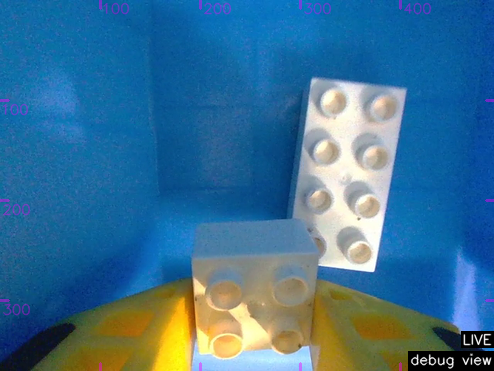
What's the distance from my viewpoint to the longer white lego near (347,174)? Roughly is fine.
It's about 4 inches away.
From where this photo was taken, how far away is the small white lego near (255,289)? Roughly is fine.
It's roughly 3 inches from the lens.
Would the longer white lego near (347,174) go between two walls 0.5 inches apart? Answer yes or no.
No.
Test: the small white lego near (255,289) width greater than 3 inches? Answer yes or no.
No.
